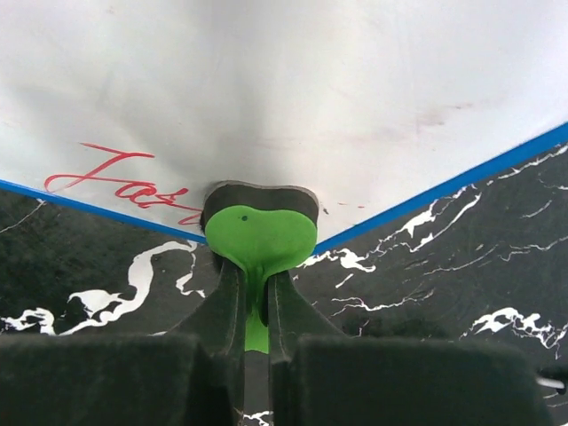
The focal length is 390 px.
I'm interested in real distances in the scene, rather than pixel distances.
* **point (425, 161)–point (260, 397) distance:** 7 in
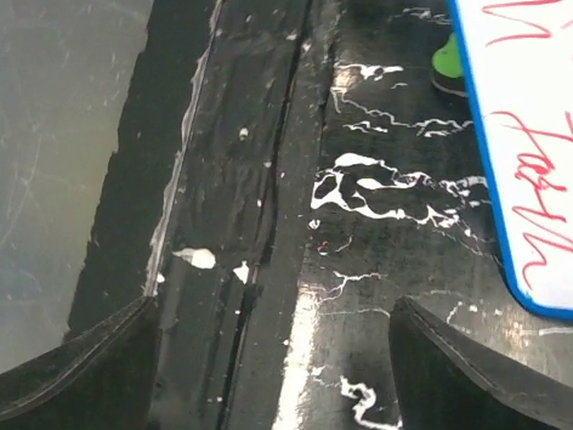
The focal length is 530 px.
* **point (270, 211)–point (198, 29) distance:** 6 in
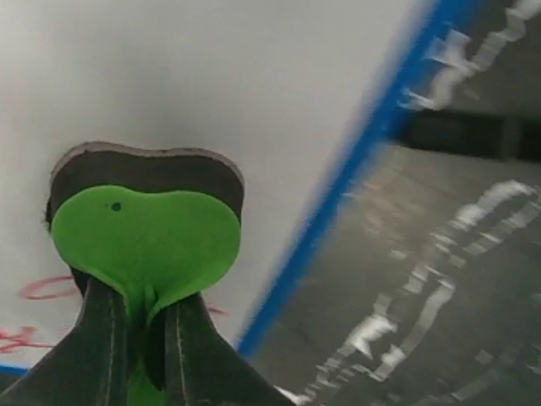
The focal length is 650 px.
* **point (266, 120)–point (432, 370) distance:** 6 in
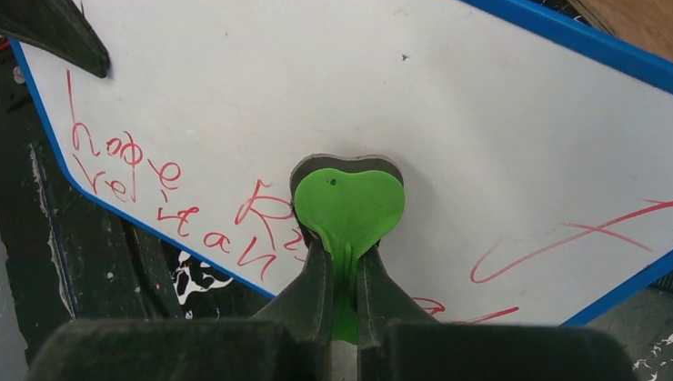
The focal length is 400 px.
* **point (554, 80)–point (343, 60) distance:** 3 in
